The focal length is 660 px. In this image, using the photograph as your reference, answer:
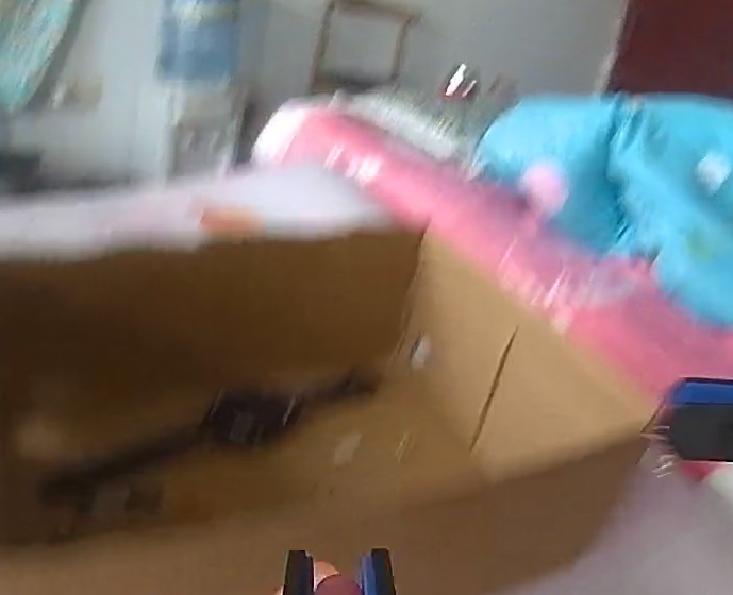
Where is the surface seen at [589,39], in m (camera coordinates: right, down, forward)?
(1.054, -1.264, 2.845)

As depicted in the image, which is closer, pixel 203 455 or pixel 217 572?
pixel 217 572

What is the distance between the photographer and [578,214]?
74.2 centimetres

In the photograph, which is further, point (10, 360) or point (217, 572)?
point (10, 360)

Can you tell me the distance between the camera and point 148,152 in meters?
1.99

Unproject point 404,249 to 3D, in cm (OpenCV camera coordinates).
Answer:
(2.6, -3.3, 44.1)

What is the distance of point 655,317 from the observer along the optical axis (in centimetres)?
59.3

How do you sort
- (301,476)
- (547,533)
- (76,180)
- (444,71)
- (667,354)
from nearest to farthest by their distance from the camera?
(547,533) < (301,476) < (667,354) < (76,180) < (444,71)

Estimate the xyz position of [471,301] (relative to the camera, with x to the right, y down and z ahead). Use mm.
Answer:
(65, 1, 404)

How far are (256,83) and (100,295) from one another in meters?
1.95

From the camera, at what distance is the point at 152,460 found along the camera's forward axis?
1.109 ft

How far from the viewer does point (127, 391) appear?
0.39 meters

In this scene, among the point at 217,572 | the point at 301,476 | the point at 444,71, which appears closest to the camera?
the point at 217,572

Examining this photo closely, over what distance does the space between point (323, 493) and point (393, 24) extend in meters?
2.27

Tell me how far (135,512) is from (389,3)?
2298mm

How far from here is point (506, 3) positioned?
2513 millimetres

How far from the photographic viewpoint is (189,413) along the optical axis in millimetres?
382

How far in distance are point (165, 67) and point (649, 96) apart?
84.70 inches

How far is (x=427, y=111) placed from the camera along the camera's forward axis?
0.96 meters

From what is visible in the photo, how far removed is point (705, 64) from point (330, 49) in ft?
5.45

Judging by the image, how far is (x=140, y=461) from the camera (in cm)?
33.4

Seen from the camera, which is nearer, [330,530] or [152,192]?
[330,530]

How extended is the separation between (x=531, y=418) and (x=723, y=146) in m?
0.64
